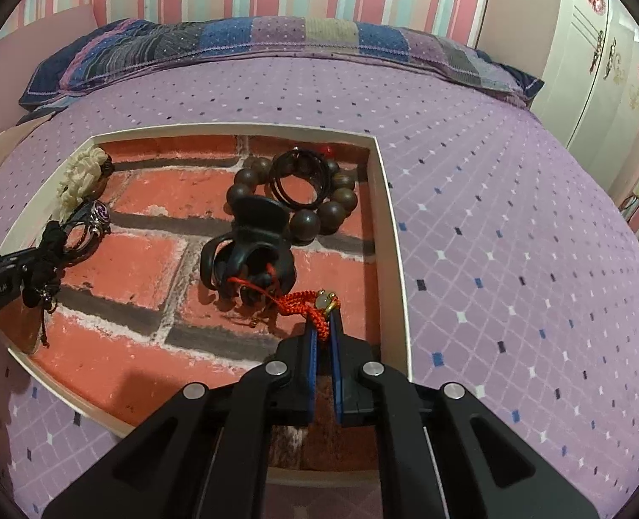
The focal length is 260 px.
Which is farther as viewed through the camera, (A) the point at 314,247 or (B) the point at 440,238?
(B) the point at 440,238

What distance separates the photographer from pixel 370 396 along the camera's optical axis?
71 mm

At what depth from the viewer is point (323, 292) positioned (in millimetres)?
124

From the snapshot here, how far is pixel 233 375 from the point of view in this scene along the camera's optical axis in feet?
0.385

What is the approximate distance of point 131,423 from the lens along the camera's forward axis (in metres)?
0.089

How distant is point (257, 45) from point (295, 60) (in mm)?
141

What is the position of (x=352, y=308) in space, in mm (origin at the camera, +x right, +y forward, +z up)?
(19, 147, -28)

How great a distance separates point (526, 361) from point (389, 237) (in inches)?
5.33

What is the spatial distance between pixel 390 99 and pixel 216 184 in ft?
1.189

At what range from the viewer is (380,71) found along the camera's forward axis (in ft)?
1.853

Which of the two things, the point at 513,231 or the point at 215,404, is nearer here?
the point at 215,404

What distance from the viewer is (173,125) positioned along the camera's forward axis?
0.206 m

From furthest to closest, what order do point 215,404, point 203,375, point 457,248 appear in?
point 457,248 > point 203,375 > point 215,404

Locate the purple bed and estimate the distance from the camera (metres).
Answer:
(510, 204), 0.238 metres

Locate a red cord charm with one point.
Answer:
(307, 301)

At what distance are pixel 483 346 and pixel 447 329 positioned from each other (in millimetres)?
30

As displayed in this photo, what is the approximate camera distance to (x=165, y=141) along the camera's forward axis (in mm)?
217

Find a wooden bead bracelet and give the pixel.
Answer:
[319,204]

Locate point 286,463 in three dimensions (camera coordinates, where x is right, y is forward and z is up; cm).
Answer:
(-1.5, 9.2, -9.4)

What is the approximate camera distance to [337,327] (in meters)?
0.106
